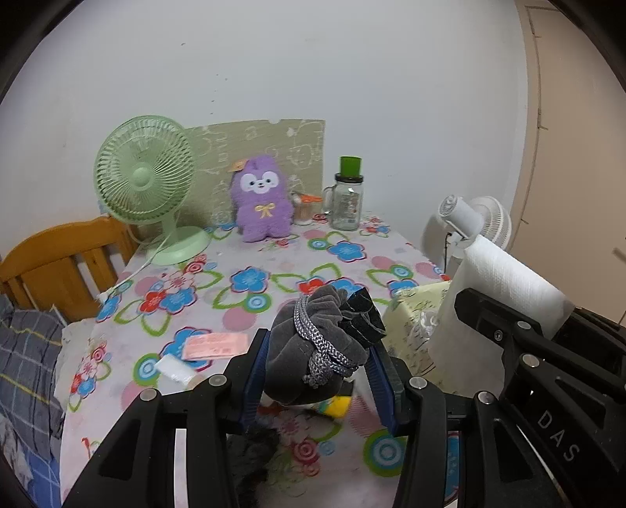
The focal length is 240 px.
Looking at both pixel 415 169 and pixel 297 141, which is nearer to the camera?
pixel 297 141

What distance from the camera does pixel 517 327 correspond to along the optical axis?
73 millimetres

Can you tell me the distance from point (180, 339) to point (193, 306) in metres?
0.075

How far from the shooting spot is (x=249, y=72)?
435 mm

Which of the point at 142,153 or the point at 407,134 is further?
the point at 407,134

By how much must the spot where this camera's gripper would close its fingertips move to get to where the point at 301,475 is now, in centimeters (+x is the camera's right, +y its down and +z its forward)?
(-1.4, 16.1, 4.1)

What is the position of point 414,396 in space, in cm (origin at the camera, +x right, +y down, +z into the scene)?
(3.4, 4.3, 7.0)

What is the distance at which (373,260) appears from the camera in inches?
19.56

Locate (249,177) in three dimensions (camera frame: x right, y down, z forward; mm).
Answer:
(-159, -230, 532)

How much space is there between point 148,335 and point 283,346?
1.064ft

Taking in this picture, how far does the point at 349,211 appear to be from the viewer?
58.5cm

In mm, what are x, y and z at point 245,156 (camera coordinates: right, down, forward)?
(-184, -310, 567)

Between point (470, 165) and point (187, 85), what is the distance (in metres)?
1.033

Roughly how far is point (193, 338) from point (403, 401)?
0.311 m

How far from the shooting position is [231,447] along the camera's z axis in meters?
0.169

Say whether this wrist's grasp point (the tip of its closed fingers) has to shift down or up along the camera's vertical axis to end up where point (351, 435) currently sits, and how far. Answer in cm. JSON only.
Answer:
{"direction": "down", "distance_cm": 13.7}

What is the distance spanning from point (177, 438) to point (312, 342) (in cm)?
23.3

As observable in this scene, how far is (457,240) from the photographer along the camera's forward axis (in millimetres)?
744

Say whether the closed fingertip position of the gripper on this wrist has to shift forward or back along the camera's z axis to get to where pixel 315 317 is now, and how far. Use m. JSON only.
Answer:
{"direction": "back", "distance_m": 0.028}

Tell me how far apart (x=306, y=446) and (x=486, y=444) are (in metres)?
0.212

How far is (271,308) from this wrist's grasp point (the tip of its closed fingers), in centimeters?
25.3

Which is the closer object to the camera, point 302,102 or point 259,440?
point 259,440

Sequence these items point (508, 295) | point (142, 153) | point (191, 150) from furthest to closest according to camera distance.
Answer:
1. point (191, 150)
2. point (142, 153)
3. point (508, 295)

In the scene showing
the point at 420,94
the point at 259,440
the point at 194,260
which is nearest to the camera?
the point at 259,440

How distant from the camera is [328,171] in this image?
0.659 metres

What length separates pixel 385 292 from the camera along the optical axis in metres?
0.410

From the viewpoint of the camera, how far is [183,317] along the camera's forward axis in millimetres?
344
